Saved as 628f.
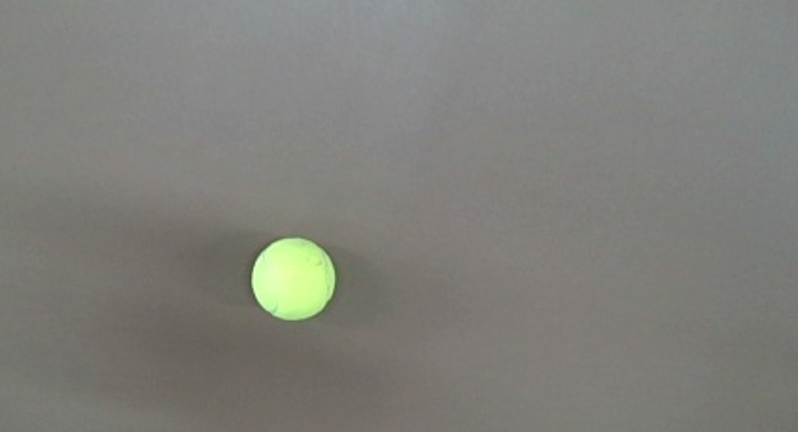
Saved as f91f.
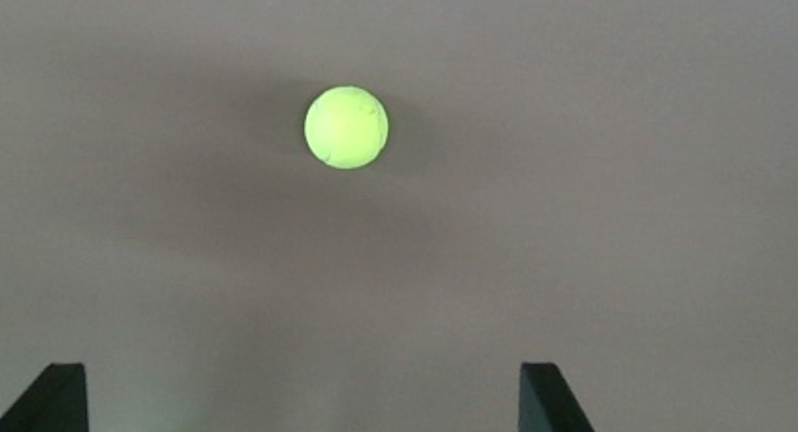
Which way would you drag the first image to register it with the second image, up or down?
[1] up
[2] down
1
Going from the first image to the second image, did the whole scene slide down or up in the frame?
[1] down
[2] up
2
